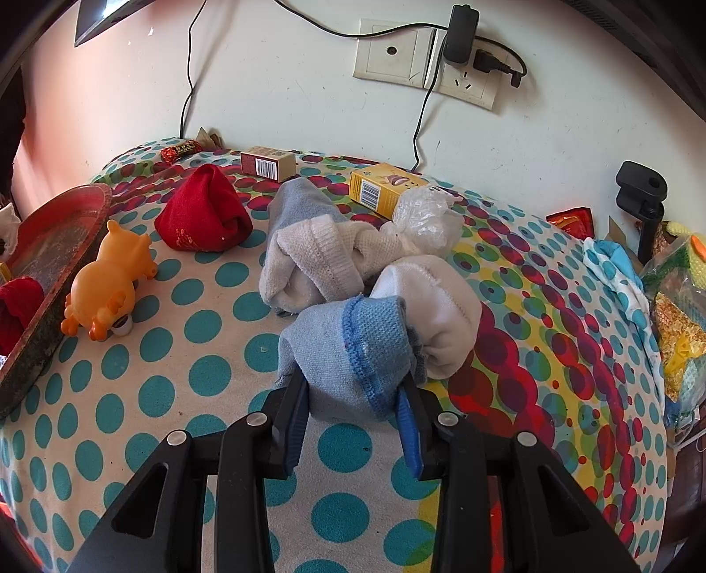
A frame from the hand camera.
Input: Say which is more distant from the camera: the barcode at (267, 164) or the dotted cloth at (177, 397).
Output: the barcode
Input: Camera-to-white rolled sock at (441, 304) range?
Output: approx. 118 mm
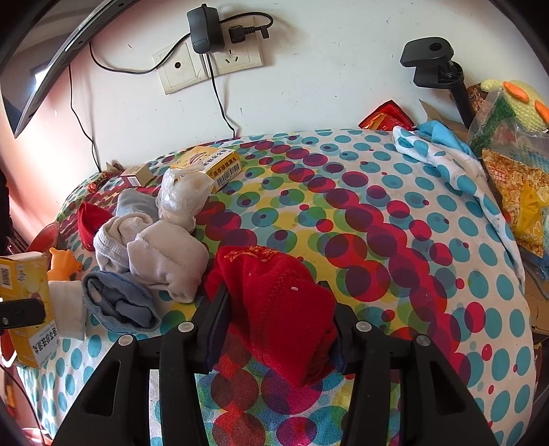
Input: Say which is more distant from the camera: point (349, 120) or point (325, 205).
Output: point (349, 120)
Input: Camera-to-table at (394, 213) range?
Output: approx. 164 mm
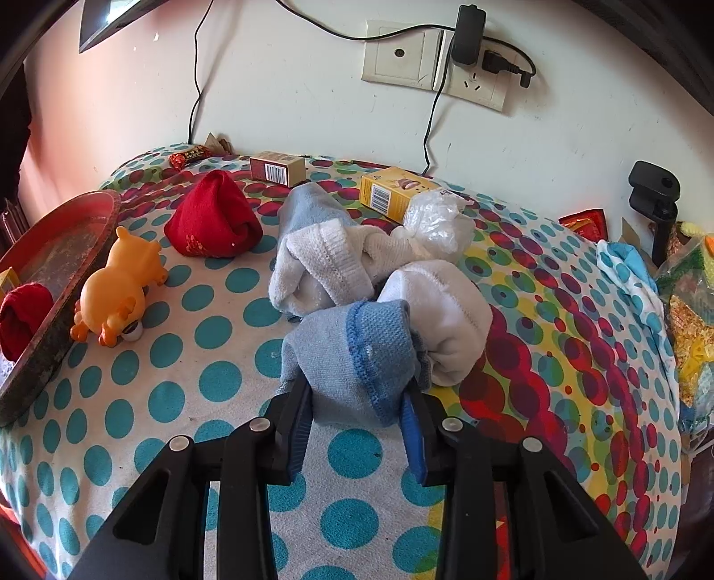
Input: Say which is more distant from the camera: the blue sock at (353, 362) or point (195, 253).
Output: point (195, 253)
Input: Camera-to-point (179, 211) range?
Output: approx. 181 mm
